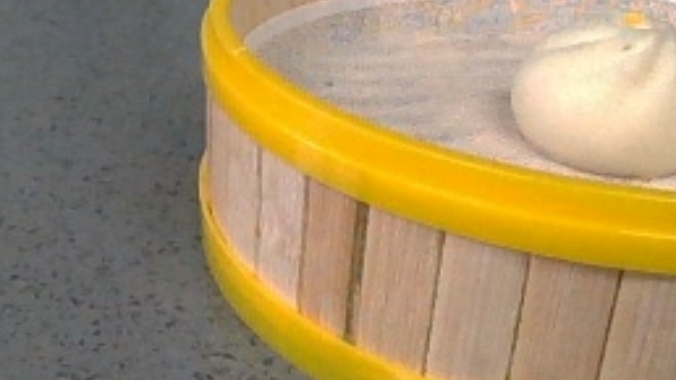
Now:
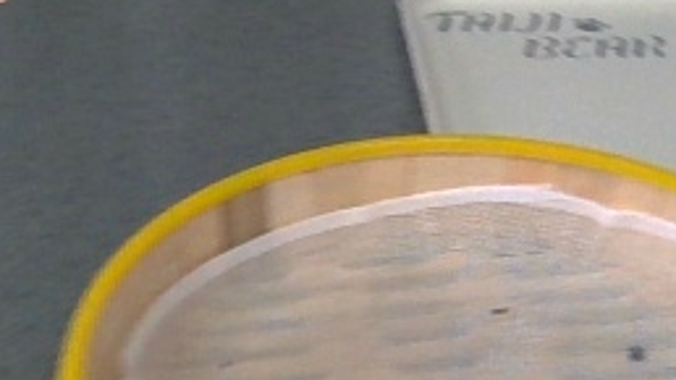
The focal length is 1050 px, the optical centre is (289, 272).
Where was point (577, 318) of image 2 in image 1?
hidden
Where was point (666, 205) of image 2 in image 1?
out of view
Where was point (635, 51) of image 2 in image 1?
out of view
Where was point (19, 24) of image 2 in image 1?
out of view
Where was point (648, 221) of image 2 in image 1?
out of view
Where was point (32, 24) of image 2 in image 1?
out of view
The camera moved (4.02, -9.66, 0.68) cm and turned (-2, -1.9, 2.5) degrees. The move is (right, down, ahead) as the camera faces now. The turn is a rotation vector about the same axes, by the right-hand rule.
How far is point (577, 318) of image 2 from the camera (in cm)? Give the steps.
Same point in image 1: hidden, so can't triangulate
Depth ~ 33.2 cm
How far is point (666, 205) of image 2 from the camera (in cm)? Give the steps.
Same point in image 1: out of view, so can't triangulate
Depth ~ 33.7 cm
